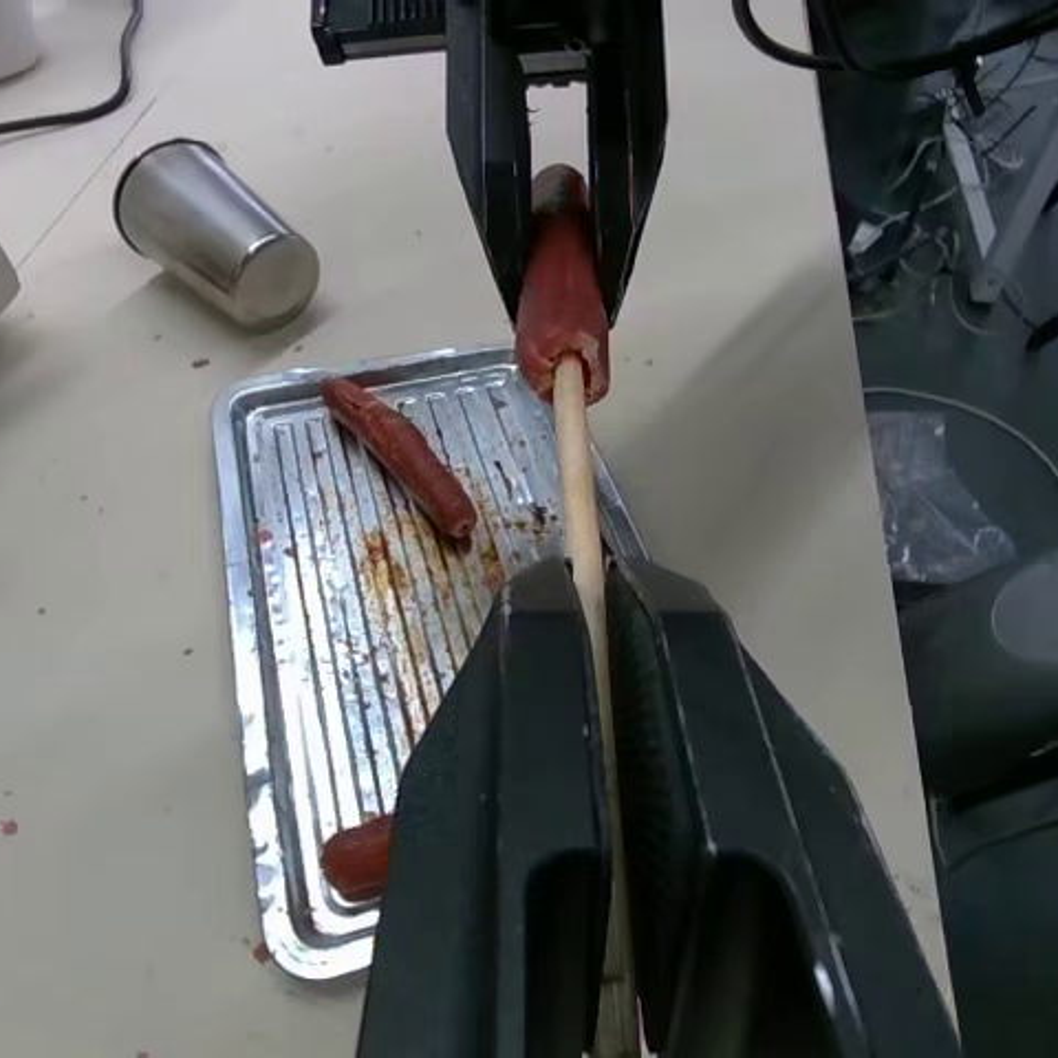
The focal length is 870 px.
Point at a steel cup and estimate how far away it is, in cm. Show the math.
Location: (223, 232)
Edges: (132, 160), (295, 318)
Size in the image = sqrt((295 - 132)^2 + (318 - 160)^2) = 227 px
True size ≈ 9.8 cm
Distance from the camera = focal length * true size / size in the image = 870 * 9.8 / 227 = 37.6 cm
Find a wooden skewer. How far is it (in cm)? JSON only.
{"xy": [574, 472], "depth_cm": 11.0}
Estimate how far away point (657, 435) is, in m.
0.34
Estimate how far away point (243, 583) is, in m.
0.28
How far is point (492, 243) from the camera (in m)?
0.16
